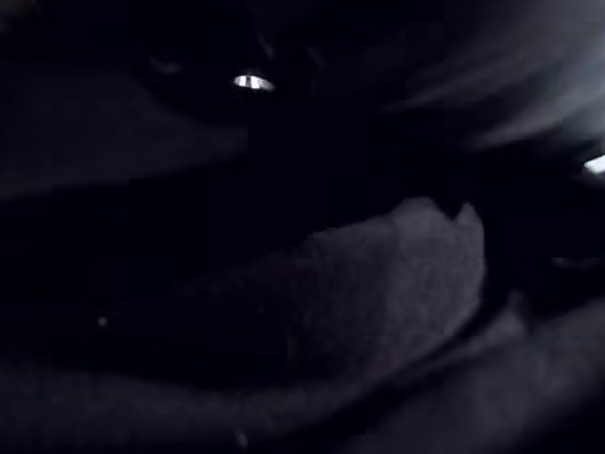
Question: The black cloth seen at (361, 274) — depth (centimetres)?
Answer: 6.3 cm

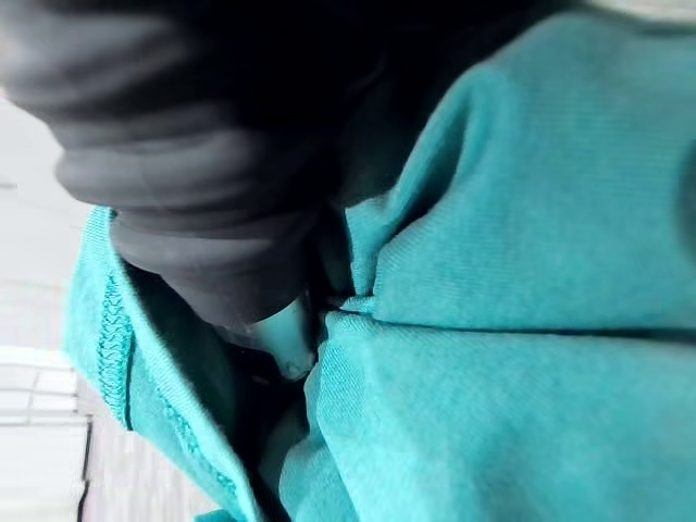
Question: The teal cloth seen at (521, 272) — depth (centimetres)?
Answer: 5.7 cm

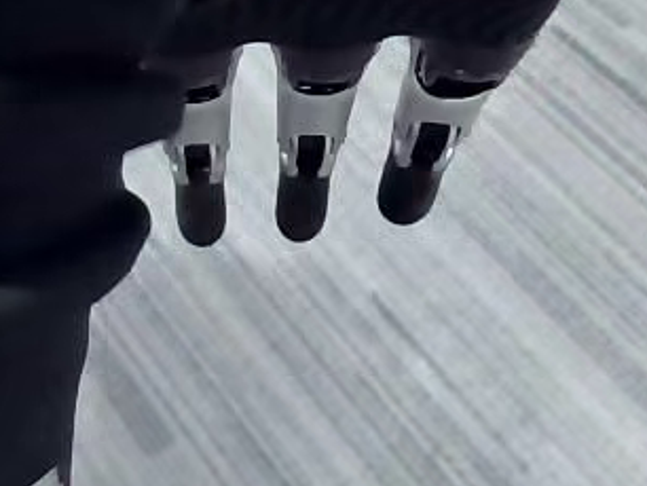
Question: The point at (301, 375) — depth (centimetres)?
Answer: 59.8 cm

